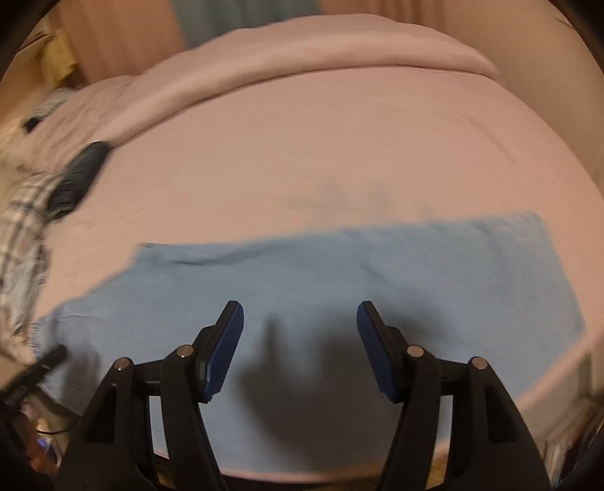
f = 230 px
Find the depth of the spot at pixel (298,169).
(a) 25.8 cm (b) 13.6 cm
a
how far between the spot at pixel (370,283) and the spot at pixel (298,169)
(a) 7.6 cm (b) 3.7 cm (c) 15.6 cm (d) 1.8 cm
c
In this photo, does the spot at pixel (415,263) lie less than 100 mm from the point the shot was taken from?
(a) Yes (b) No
b
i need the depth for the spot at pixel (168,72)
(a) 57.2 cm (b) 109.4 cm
a
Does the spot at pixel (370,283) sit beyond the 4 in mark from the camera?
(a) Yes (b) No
a
